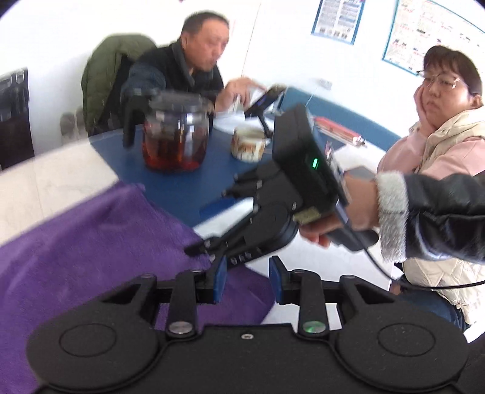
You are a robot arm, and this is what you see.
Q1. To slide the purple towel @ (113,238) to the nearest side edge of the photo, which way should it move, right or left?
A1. Left

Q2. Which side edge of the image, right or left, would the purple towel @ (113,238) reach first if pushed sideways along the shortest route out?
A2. Left

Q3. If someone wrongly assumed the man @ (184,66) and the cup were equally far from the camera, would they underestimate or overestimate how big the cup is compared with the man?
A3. Overestimate

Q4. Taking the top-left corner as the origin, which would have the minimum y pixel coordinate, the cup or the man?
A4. The man

